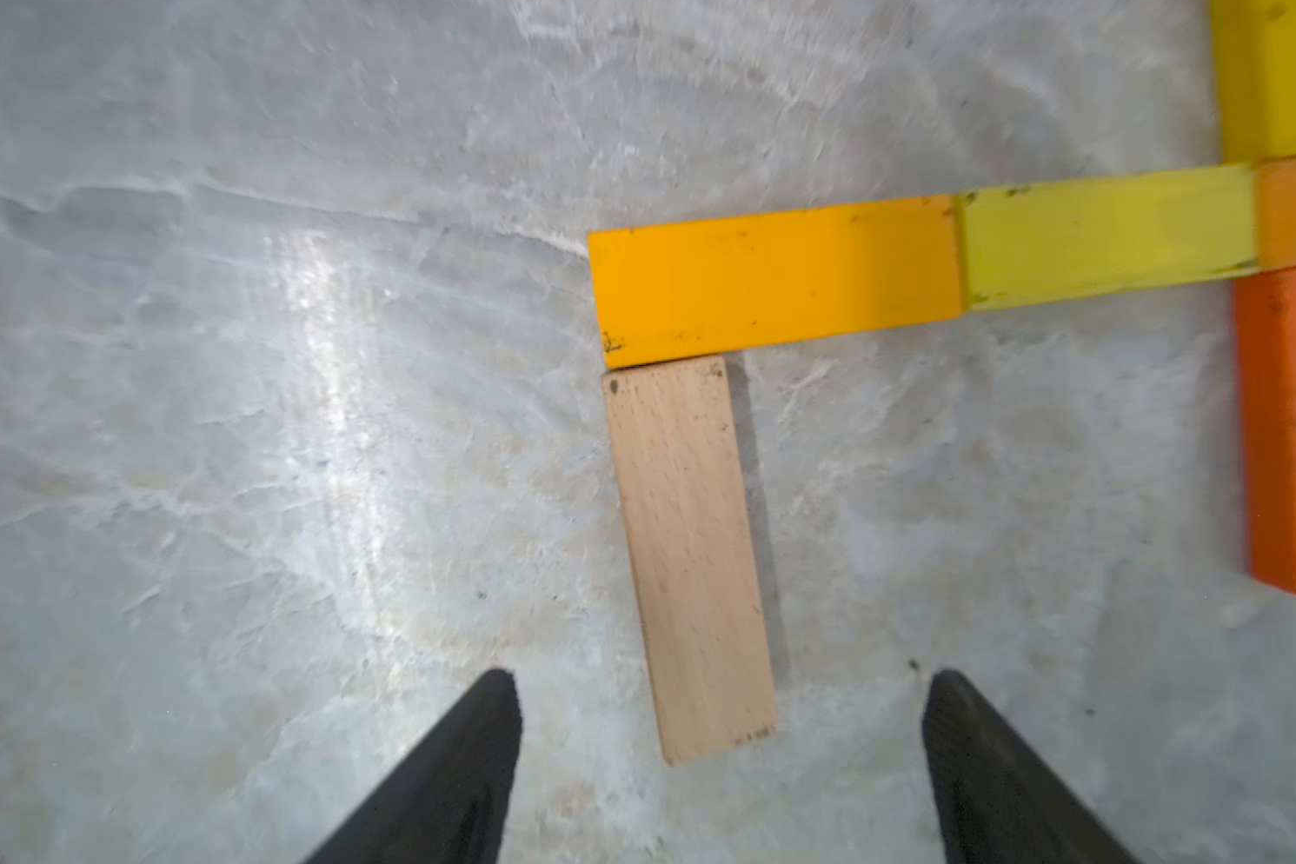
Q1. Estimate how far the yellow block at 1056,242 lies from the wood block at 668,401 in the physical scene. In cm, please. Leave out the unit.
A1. 10.6

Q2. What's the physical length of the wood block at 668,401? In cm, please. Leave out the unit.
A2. 8.9

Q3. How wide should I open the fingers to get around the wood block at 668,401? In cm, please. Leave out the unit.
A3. 2.9

